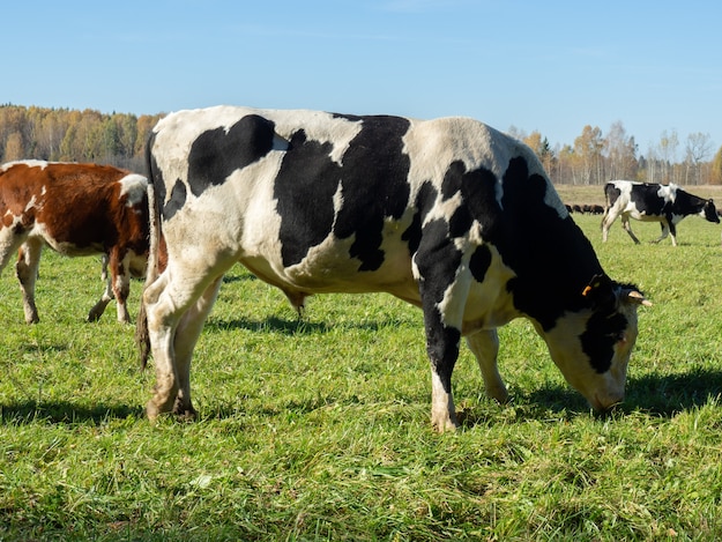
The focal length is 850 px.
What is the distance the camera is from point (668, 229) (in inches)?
1157

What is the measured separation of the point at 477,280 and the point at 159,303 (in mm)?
2354

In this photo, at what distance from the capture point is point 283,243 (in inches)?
236

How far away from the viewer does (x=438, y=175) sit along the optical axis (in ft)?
19.2

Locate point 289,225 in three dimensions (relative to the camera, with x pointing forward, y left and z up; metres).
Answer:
(5.94, 0.50, 0.32)

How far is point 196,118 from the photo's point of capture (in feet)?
20.8

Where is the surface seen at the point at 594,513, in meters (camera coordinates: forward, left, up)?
(4.37, -1.20, -1.25)

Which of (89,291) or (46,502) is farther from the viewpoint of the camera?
(89,291)

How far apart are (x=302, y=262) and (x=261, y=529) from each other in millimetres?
2307

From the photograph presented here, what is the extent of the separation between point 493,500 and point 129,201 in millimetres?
7644

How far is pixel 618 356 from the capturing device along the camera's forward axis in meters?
6.40

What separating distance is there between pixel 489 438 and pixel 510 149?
2082 mm

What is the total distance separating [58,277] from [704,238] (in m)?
24.8

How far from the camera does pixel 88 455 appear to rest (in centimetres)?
505

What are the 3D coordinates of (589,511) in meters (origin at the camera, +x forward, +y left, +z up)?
(4.41, -1.19, -1.25)

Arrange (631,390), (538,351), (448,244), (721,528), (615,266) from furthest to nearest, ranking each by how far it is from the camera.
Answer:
(615,266) > (538,351) > (631,390) > (448,244) > (721,528)

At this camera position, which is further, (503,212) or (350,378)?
(350,378)

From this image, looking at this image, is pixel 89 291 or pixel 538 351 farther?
pixel 89 291

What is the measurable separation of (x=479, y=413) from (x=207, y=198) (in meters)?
2.56

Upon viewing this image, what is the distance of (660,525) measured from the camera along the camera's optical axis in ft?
14.0

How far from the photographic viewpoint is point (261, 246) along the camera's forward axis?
603 centimetres

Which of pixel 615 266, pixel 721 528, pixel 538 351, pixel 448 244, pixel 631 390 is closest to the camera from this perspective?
pixel 721 528

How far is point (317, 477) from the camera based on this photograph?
4735mm
